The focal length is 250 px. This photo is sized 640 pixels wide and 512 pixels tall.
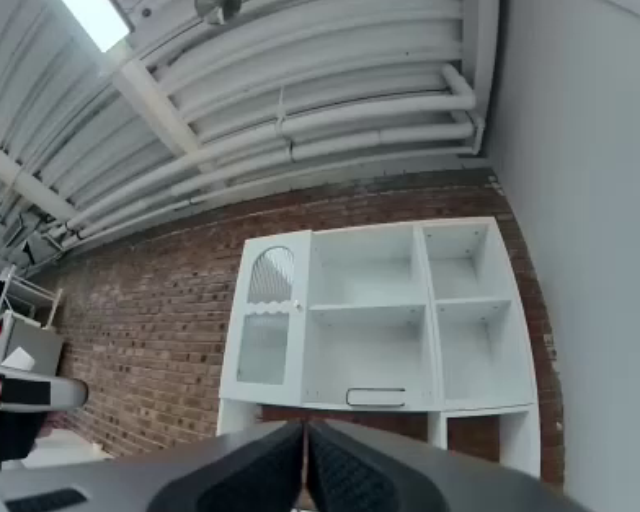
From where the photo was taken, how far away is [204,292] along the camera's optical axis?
1.405 m

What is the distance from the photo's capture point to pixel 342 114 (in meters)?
1.208

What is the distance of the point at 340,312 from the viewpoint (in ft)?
2.747

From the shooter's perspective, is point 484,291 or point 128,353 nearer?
point 484,291

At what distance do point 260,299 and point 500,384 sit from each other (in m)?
0.937

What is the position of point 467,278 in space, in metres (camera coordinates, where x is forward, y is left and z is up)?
(1.006, -0.655, -0.081)

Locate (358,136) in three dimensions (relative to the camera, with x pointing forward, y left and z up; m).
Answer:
(1.323, -0.212, 0.665)

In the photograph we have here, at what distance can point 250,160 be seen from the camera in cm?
146.6

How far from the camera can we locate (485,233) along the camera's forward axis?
89.3cm

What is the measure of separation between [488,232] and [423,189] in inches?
25.28

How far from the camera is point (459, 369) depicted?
0.811 metres

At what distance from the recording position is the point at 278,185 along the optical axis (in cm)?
170.5

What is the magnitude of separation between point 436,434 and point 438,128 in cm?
140.6

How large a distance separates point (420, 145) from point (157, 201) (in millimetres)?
1855

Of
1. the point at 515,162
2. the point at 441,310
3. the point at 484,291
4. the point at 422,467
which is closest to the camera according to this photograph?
the point at 422,467

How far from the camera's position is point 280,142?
143.8 cm

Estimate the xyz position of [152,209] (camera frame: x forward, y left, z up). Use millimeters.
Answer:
(1802, 1367, 425)

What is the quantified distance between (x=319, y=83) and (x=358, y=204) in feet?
2.718

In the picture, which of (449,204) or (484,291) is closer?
(484,291)

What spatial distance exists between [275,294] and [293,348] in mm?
221

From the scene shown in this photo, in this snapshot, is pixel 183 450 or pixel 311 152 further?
pixel 311 152

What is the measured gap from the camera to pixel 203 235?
170.4 centimetres

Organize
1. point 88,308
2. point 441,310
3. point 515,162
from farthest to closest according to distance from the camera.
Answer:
point 88,308
point 515,162
point 441,310
